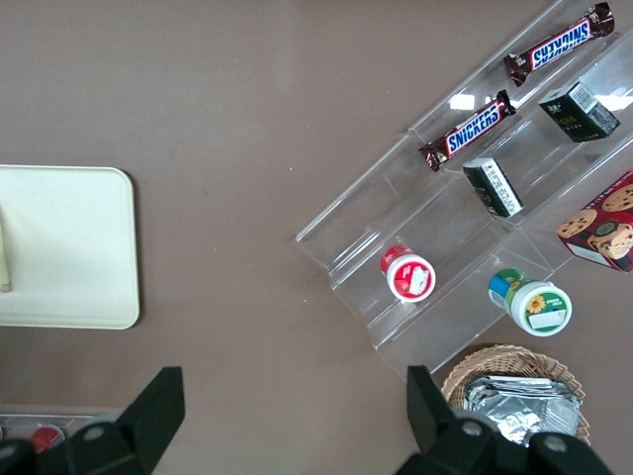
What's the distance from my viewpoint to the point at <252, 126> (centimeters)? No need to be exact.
The point at <252, 126> sits about 59 cm away.
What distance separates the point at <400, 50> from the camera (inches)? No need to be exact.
Roughly 22 in from the viewpoint.
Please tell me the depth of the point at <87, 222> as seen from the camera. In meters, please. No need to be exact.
That's 0.62 m.
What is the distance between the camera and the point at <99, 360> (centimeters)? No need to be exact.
Approximately 66 cm.
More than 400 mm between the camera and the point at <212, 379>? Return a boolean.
True
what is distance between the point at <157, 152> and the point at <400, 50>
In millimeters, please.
Around 387 mm, point to point.
